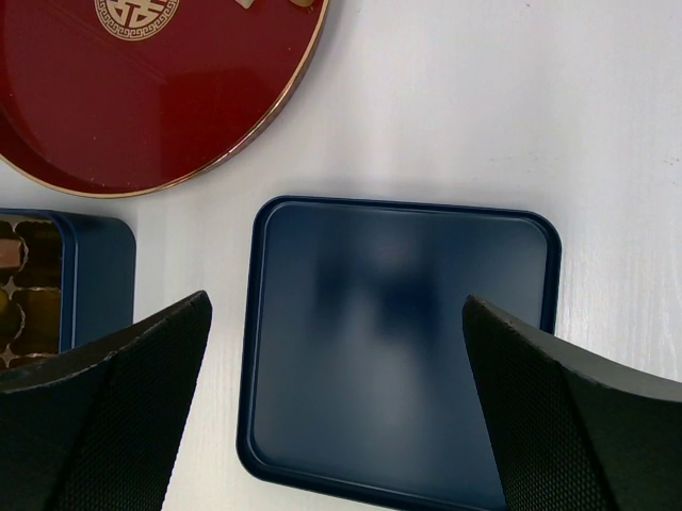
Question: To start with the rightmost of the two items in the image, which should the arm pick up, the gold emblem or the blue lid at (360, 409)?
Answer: the blue lid

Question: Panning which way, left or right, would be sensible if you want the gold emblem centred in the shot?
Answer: left

